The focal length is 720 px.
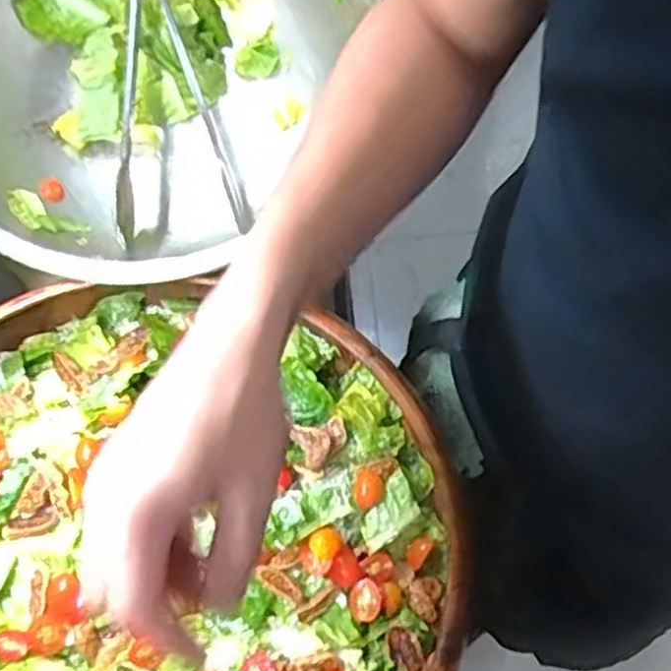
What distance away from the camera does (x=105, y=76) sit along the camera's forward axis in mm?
589

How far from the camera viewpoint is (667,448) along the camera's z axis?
0.31 m

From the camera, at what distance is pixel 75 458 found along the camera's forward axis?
46.7 centimetres

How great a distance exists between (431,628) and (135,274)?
291mm

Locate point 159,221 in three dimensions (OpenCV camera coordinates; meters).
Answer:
(-0.140, -0.089, 0.587)

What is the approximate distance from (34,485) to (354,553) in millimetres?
210

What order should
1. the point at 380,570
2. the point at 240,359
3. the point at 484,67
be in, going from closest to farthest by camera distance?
the point at 240,359 → the point at 484,67 → the point at 380,570

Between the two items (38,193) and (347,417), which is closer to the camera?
(347,417)

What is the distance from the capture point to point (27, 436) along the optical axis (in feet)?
1.55

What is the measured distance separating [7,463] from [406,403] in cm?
26.4

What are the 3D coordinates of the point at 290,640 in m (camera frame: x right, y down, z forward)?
(-0.028, 0.188, 0.431)

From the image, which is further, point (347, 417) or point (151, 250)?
point (151, 250)

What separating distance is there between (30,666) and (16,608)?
0.04 m

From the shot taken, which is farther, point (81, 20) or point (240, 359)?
point (81, 20)

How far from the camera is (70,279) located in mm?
451

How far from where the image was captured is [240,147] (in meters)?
0.60

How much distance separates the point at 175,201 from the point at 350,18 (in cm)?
19.4

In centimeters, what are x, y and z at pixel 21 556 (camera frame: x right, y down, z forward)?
(-19.9, 14.1, 45.2)

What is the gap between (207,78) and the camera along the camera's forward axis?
60.6cm

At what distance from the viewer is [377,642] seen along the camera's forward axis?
17.31 inches

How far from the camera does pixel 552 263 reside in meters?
0.32

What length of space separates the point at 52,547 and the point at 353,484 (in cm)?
19.6

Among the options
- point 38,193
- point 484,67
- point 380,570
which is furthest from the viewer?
point 38,193
